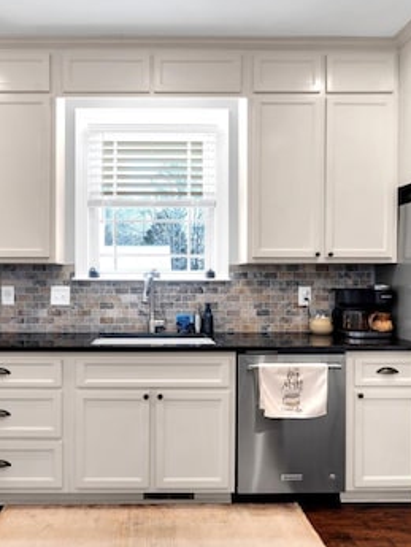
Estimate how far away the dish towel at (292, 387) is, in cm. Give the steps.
Edge pixels: (258, 391), (328, 391)
Actual span ≈ 37.1 cm
Apparent span = 328 - 258 = 70 px
Focal length ≈ 540 px
Depth = focal length · actual span / apparent span = 540 · 37.1 / 70 = 286.2 cm
